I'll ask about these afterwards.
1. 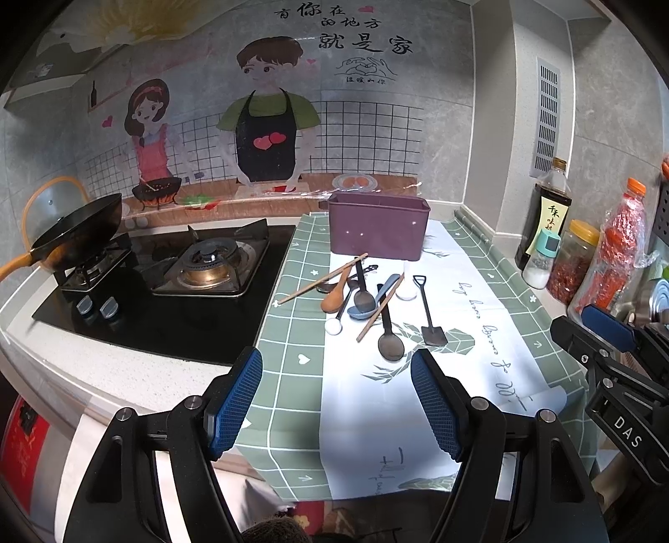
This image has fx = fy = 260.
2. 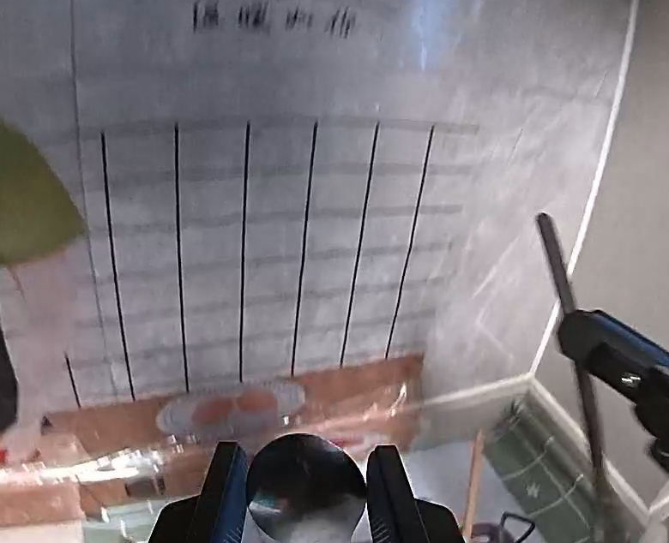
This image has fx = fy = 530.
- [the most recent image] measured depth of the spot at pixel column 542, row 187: 15.8 inches
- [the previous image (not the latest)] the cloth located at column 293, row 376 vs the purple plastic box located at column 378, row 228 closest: the cloth
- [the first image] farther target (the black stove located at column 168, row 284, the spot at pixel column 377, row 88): the spot at pixel column 377, row 88
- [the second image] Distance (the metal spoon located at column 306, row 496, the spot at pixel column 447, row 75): 11.2 inches
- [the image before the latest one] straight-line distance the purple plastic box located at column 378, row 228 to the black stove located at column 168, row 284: 16.1 inches
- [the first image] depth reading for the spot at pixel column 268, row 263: 18.8 inches
